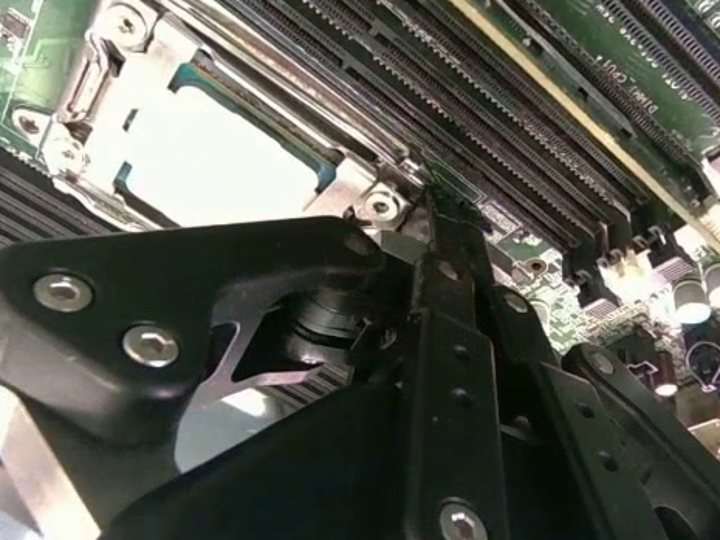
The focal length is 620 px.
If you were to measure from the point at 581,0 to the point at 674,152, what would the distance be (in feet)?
0.127

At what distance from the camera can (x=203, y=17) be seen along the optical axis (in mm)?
130

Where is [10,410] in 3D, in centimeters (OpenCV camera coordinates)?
(-3.9, 1.6, 7.1)

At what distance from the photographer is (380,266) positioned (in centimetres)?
11.0

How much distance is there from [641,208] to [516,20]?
0.193 ft

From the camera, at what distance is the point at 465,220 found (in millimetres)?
144

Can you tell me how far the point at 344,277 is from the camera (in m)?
0.104

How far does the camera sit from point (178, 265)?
3.35 inches

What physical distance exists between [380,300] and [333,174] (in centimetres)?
4.7

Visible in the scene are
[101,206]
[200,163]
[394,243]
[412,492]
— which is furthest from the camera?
[101,206]

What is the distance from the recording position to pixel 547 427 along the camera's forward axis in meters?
0.087

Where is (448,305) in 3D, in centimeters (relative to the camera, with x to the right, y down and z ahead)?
(1.5, 0.6, 10.6)

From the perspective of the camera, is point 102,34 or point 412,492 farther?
point 102,34

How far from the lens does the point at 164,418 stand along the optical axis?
2.78 inches

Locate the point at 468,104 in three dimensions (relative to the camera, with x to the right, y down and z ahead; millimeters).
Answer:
(23, -36, 130)

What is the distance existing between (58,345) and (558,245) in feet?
0.383

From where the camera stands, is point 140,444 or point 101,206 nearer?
point 140,444

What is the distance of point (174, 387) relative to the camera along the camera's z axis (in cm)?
6.9

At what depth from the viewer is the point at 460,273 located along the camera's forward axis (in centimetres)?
11.9

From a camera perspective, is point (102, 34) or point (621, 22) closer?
point (621, 22)

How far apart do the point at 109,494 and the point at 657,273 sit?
11.5cm

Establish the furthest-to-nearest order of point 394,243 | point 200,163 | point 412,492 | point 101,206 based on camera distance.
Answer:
point 101,206, point 200,163, point 394,243, point 412,492
